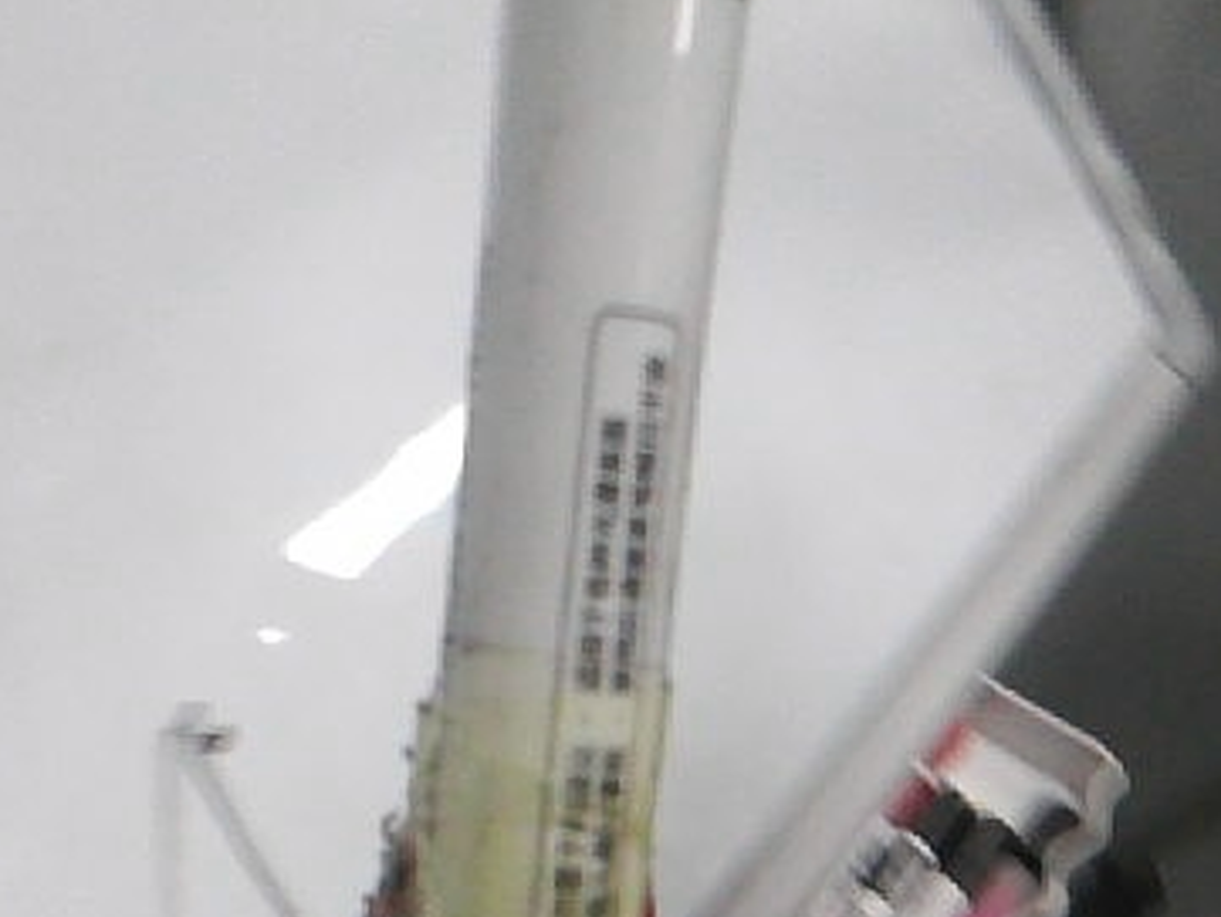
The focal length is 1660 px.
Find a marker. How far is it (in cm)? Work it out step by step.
Location: (512, 911)
Endpoints: (416, 763), (654, 787)
Size in pixels = √((654 − 416)² + (787 − 763)²) = 239 px
Real size ≈ 1.5 cm
Distance from the camera = focal length × real size / size in pixels = 1660 × 1.5 / 239 = 10.4 cm
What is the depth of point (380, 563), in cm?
29.9
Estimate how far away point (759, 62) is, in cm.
39.3
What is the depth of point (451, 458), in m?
0.314
